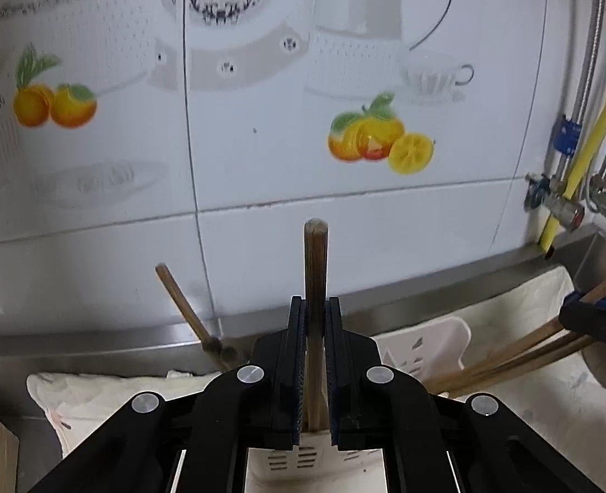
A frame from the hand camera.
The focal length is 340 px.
please estimate depth for the point at (515, 384)
~348 millimetres
please estimate depth for the point at (371, 487)
~264 millimetres
please estimate depth for the point at (139, 49)
~163 millimetres
please estimate depth for the point at (256, 172)
~236 millimetres
